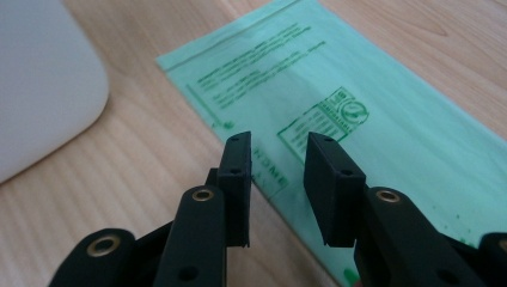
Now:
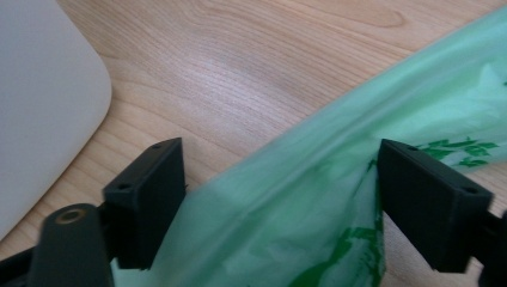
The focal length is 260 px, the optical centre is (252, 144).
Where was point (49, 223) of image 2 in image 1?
on the gripper
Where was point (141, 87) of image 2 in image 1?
[134, 106]
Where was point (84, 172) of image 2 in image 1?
[54, 167]
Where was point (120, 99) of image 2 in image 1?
[112, 111]
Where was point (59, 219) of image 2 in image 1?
on the gripper
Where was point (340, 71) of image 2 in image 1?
hidden
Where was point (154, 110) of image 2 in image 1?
[137, 130]
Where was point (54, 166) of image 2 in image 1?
[27, 155]
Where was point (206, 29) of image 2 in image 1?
[212, 69]
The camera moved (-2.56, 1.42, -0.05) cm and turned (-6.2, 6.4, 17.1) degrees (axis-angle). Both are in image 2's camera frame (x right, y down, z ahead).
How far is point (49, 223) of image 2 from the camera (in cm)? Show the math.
In image 1: it moves with the camera, so can't triangulate
Depth by eye ≈ 5.7 cm
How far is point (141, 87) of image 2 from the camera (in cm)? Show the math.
In image 1: (134, 106)
Lens distortion: small
Corrected for the turn = (134, 106) rotated by (6.2, -6.4, -17.1) degrees = (84, 118)
Disparity in x = 84 - 141 = -57 px
Pixels from centre = 84 - 252 = -168 px
Depth = (focal length · move right - pixels from centre · move ahead) / disparity = (260 · (-2.56) - (-168) · (-0.05)) / (-57) = (-665.6 - 8.4) / (-57) = -674 / (-57) = 11.8 cm
